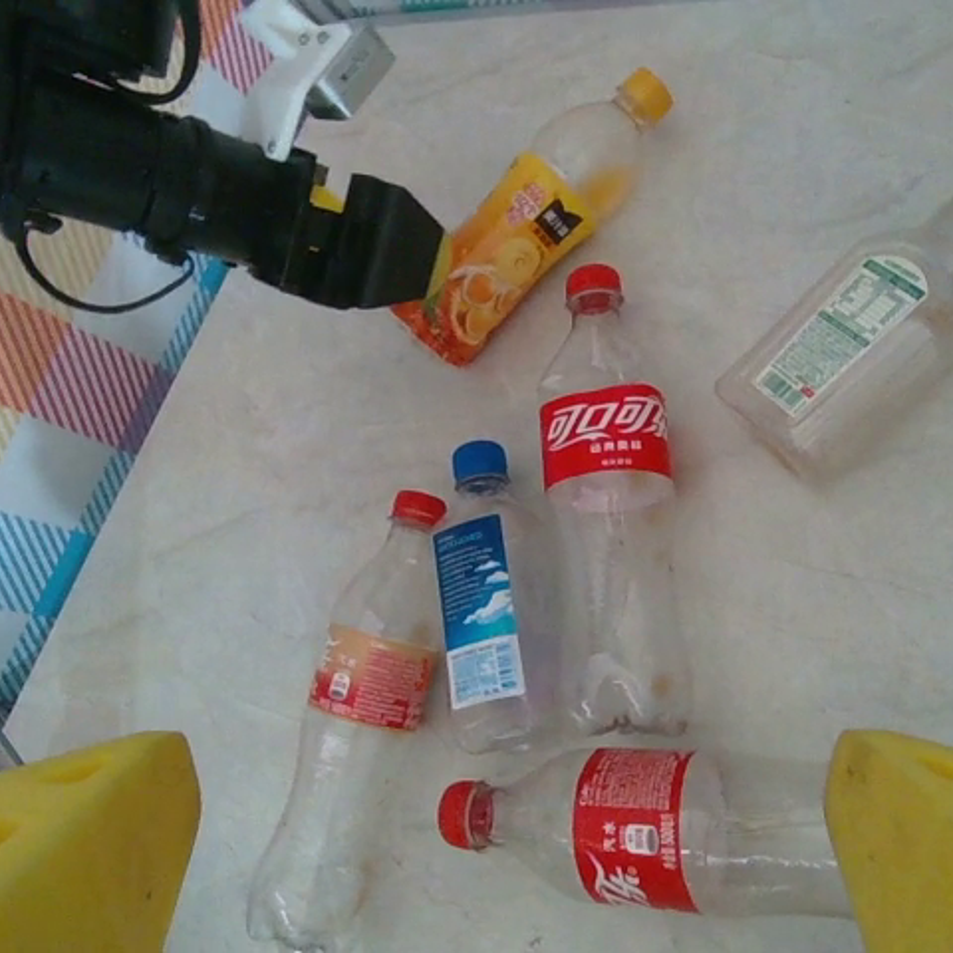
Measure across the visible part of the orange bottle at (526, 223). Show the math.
Physical size ≈ 20.3 cm
Opposite edges: (418, 337), (661, 83)
Size in the image = sqrt((661 - 418)^2 + (337 - 83)^2) = 352 px
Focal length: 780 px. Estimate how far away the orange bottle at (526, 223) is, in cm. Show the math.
Distance from the camera = focal length * physical size / size in the image = 780 * 20.3 / 352 = 45.0 cm
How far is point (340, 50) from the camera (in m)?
0.36
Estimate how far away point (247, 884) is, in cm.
47.3
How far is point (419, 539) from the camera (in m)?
0.44
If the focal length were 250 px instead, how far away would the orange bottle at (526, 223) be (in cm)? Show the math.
Distance from the camera = focal length * physical size / size in the image = 250 * 20.3 / 352 = 14.4 cm
